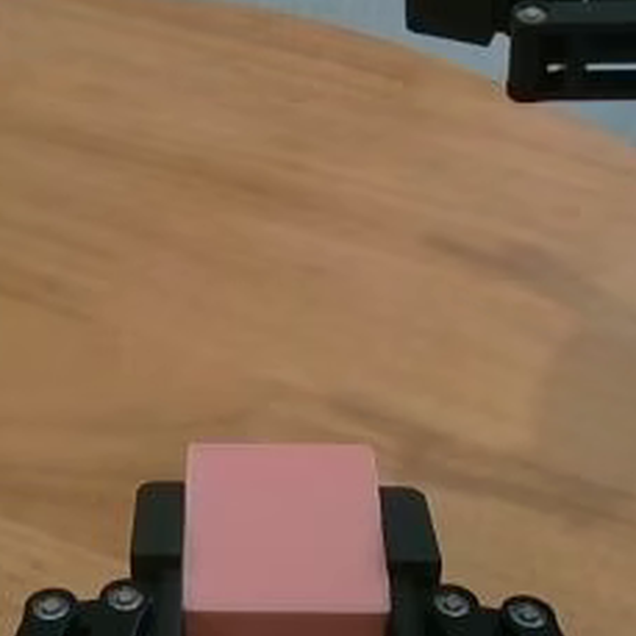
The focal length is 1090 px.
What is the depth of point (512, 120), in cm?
45.3
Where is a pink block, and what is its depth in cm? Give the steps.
Location: (284, 542)
Endpoints: (184, 574), (384, 574)
Apparent span = 384 − 184 = 200 px
Physical span ≈ 2.9 cm
Depth = focal length × physical span / apparent span = 1090 × 2.9 / 200 = 15.8 cm
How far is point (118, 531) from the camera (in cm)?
27.4
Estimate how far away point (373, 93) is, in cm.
46.1
